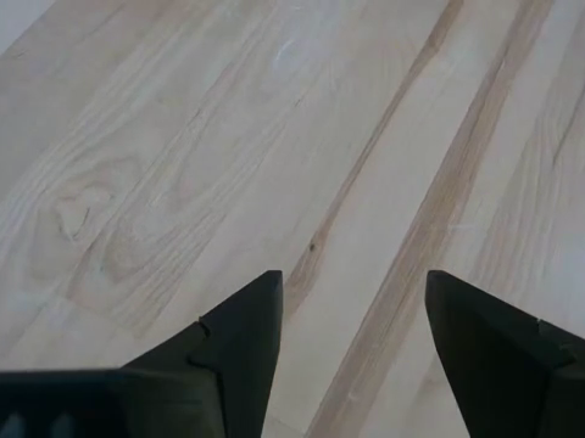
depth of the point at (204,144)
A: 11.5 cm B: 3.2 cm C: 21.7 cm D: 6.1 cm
C
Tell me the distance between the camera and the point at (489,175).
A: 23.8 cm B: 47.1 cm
A
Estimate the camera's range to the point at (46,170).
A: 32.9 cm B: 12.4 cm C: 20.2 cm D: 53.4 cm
C
